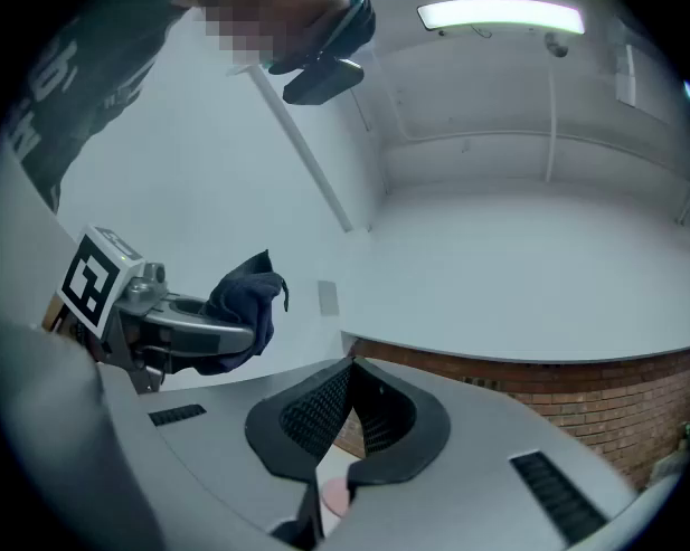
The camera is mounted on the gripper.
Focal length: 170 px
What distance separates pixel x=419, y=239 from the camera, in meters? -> Depth: 1.124m.
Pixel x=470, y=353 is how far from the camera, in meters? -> The camera is 0.600m from pixel x=470, y=353.
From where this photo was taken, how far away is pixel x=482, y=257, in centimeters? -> Its depth is about 81.6cm.
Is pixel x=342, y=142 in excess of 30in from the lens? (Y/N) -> Y
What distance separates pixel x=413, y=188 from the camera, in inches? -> It's roughly 61.5in from the lens.
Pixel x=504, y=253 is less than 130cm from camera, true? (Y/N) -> Y
